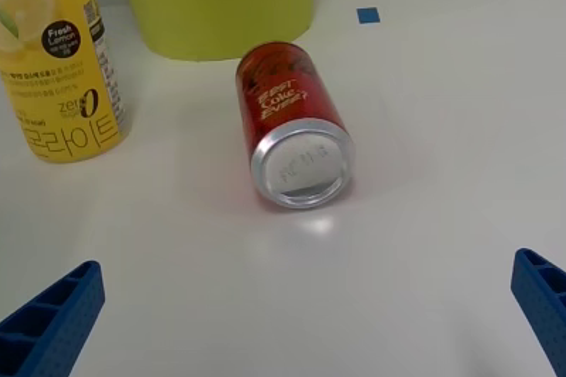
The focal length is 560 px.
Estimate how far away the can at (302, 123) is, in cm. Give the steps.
Actual size ≈ 4.9 cm
Opposite edges: (244, 134), (339, 117)
Apparent size = √((339 - 244)² + (134 - 117)²) = 97 px
Depth = focal length · actual size / apparent size = 560 · 4.9 / 97 = 28.3 cm
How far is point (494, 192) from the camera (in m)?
0.291
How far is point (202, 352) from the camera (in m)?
0.220
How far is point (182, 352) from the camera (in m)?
0.221
